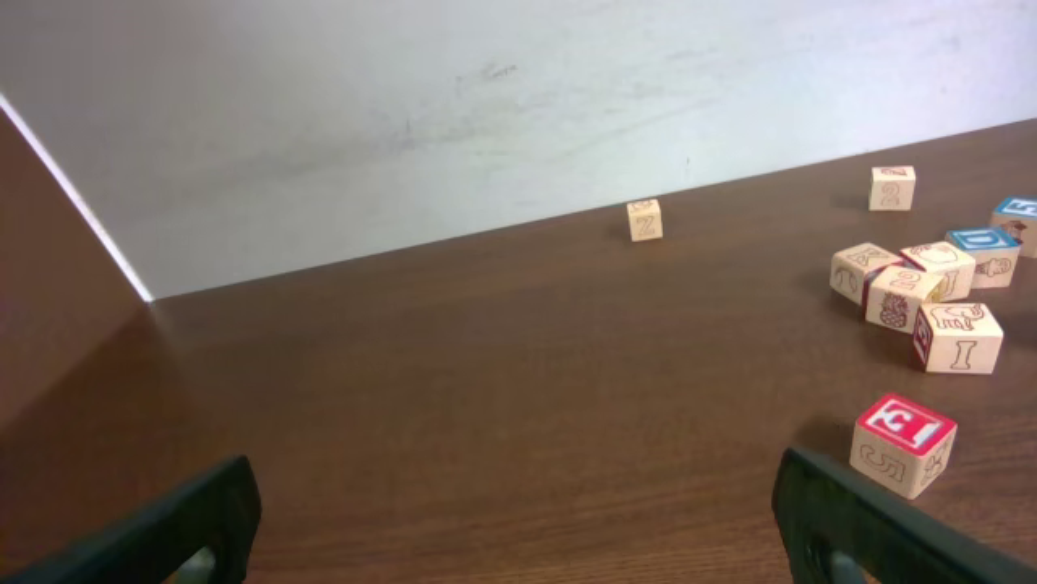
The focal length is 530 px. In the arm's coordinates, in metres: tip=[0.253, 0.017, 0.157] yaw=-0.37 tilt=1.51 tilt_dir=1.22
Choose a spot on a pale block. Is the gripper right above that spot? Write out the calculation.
Pale block: pixel (937, 258)
Where the gripper would land: below the image
Gap right in the image ≈ 0.247 m
Gap up in the image ≈ 0.238 m
Image right, in the arm's axes = (cos(yaw), sin(yaw)) = (cos(-0.37), sin(-0.37)) = (0.932, -0.362)
Image up, in the arm's axes = (-sin(yaw), cos(yaw)) = (0.362, 0.932)
Move = gap right × image right + gap up × image up = 0.247 × (0.932, -0.362) + 0.238 × (0.362, 0.932) = (0.316, 0.132) m
New position = tip + move = (0.253, 0.017) + (0.316, 0.132) = (0.569, 0.149) m
Length of the move = √(0.316² + 0.132²) = 0.342 m
Lined up (within 0.02 m)? 0.342 ≥ 0.02, so no
